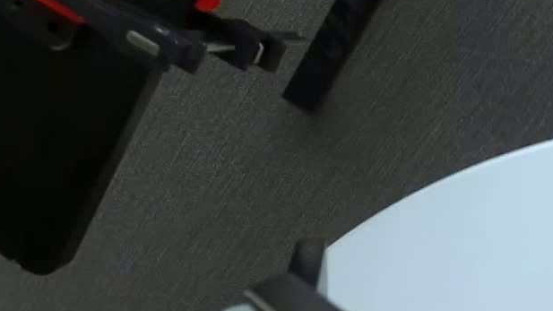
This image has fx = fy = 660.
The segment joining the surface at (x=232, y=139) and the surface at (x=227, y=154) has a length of 0.033 metres.
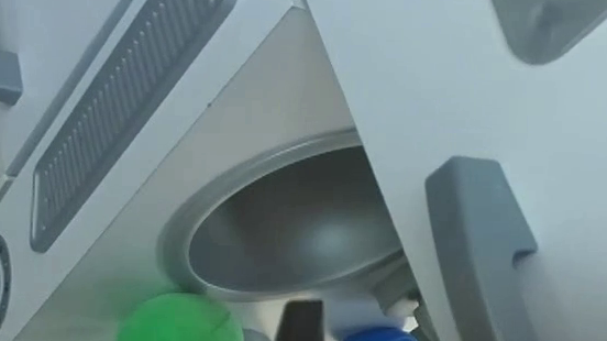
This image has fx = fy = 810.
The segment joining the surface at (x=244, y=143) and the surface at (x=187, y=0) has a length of 0.062 metres.
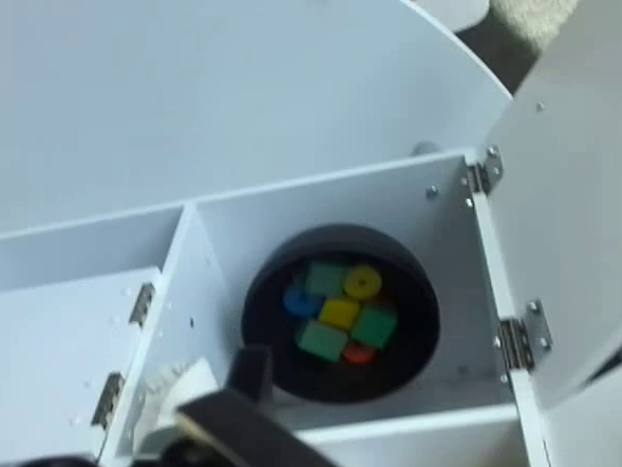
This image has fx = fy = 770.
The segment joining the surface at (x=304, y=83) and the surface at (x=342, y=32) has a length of 0.056 metres.
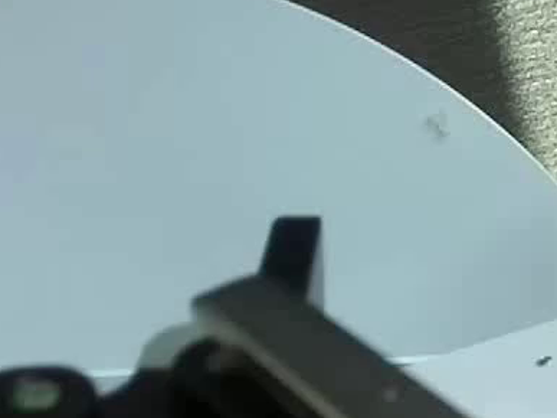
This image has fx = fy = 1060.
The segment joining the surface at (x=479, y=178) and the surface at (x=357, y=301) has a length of 0.120 metres.
